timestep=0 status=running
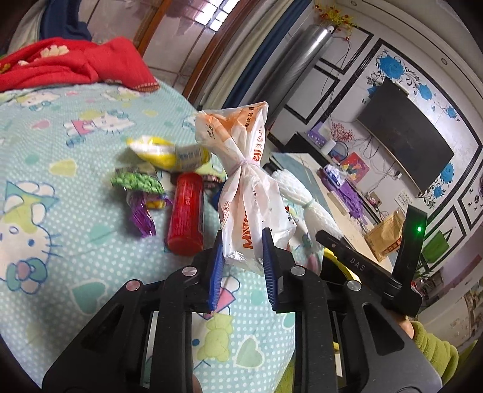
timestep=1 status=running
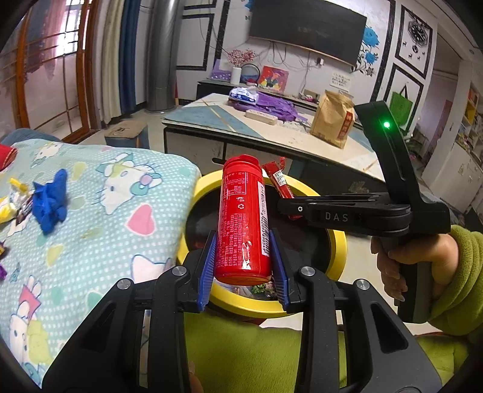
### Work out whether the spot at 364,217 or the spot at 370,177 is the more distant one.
spot at 370,177

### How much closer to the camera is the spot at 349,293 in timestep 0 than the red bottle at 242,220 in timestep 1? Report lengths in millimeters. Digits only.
52

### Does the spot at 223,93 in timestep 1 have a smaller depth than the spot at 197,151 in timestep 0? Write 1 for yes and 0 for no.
0

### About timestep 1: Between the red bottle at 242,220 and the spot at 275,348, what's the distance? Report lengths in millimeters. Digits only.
177

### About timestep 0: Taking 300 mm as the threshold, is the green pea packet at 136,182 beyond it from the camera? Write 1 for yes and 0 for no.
0

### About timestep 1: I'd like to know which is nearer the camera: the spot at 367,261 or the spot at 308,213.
spot at 308,213

